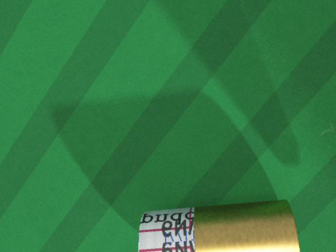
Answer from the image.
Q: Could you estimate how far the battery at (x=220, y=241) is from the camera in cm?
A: 10.6 centimeters
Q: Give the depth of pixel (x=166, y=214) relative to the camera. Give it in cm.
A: 11.7 centimeters
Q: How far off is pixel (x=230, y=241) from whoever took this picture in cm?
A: 10.5 centimeters
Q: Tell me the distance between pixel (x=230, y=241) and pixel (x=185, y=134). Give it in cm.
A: 3.9 centimeters
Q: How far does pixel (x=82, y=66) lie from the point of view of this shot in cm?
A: 12.1 centimeters
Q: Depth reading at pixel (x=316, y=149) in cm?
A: 11.9 centimeters
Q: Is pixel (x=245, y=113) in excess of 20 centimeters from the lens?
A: No
